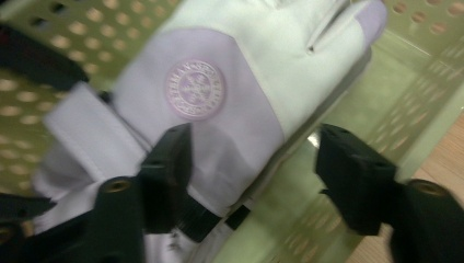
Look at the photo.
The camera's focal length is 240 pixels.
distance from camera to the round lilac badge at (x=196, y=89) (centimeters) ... 10.1
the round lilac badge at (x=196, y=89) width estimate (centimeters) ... 2.4
